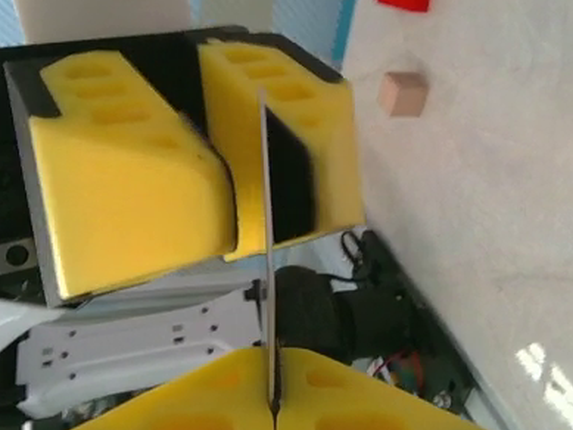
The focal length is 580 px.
the tan block located at [401, 94] distance from lens	49.9 cm
the point at [165, 414] distance from lens	7.2 cm
the point at [295, 293] distance from lens	49.2 cm
the point at [572, 55] distance from lens	35.0 cm
the point at [161, 218] distance from lens	9.6 cm
the point at [545, 9] distance from lens	36.8 cm
camera-to-point at [336, 214] distance	10.4 cm
